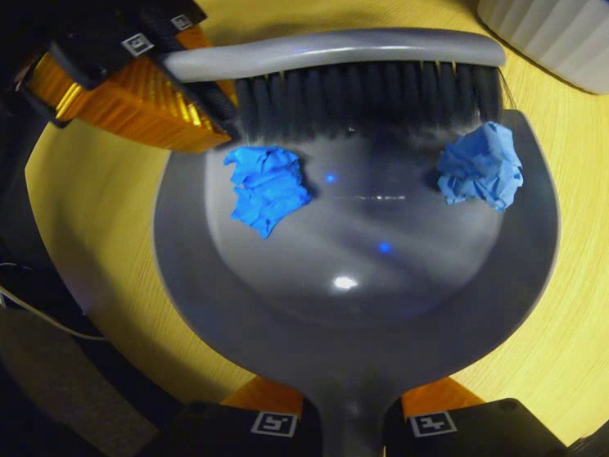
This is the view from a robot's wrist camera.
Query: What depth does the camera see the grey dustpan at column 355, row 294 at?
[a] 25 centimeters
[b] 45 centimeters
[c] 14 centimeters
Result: [c] 14 centimeters
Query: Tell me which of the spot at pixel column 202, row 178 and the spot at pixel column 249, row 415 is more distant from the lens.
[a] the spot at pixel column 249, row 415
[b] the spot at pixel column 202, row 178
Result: [b] the spot at pixel column 202, row 178
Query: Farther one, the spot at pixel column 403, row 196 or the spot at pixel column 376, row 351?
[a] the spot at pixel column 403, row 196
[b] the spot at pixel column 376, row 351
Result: [a] the spot at pixel column 403, row 196
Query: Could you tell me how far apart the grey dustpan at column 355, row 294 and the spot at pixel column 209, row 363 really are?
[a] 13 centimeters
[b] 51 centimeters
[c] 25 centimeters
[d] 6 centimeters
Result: [a] 13 centimeters
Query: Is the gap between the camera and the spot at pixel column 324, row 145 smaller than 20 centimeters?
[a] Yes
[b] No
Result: [a] Yes
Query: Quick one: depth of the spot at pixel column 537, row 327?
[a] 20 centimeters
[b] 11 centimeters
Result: [b] 11 centimeters
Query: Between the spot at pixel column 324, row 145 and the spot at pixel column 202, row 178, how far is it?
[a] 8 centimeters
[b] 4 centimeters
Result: [a] 8 centimeters
